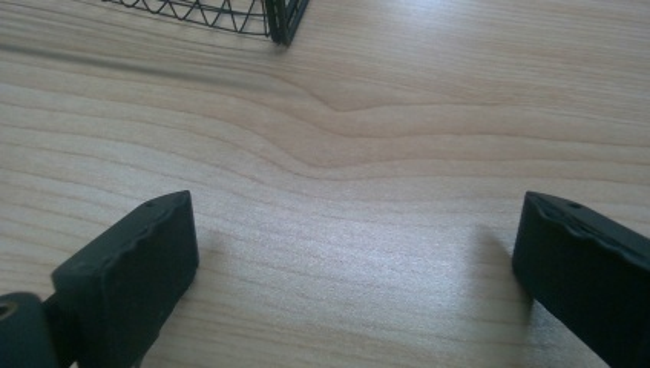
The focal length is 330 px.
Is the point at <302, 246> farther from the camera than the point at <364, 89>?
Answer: No.
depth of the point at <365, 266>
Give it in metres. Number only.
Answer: 0.097
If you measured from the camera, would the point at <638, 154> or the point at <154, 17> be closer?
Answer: point at <638, 154>
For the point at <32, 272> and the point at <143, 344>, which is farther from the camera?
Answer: point at <32, 272>
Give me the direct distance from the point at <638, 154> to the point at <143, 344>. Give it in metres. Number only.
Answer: 0.157
